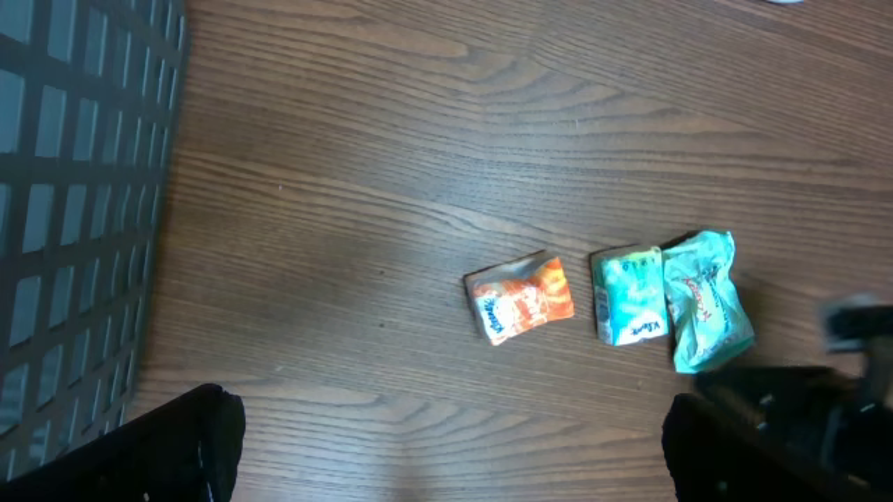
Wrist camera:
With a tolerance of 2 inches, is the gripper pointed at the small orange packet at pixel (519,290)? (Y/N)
N

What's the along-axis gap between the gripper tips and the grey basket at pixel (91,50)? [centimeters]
~13.2 centimeters

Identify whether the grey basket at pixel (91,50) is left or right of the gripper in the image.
left

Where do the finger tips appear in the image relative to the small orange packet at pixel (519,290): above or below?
below

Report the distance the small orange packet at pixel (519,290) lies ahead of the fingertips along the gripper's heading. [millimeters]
~223 millimeters

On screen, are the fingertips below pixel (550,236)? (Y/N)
Y

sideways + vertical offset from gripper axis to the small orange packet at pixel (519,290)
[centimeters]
right by 5.3 centimeters, down by 10.4 centimeters

